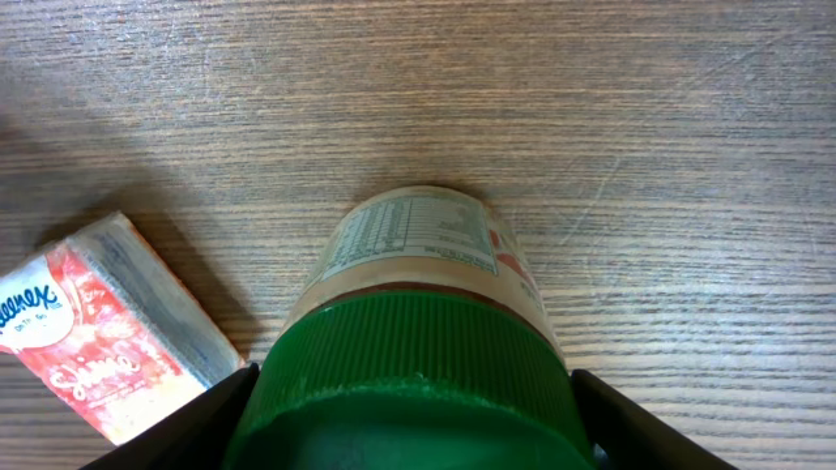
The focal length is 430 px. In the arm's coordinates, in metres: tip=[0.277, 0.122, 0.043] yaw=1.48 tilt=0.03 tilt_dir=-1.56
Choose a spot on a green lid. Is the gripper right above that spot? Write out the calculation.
Green lid: pixel (413, 380)
Where the gripper would land: (419, 266)
Error right in the picture ~ 0.000 m
Error up in the picture ~ 0.028 m, ignoring height (the point only appears below the landing spot because of the viewpoint)
Picture right, in the arm's axes = (cos(yaw), sin(yaw)) = (cos(1.48), sin(1.48)) = (0.091, 0.996)
Picture up, in the arm's axes = (-sin(yaw), cos(yaw)) = (-0.996, 0.091)
Move = error right * picture right + error up * picture up = 0.000 * (0.091, 0.996) + 0.028 * (-0.996, 0.091) = (-0.028, 0.003) m
Goal = tip + move = (0.277, 0.122) + (-0.028, 0.003) = (0.249, 0.125) m
Distance to move = sqrt((-0.028)**2 + 0.003**2) = 0.028 m
Lined up (within 0.02 m)? 0.028 >= 0.02, so no
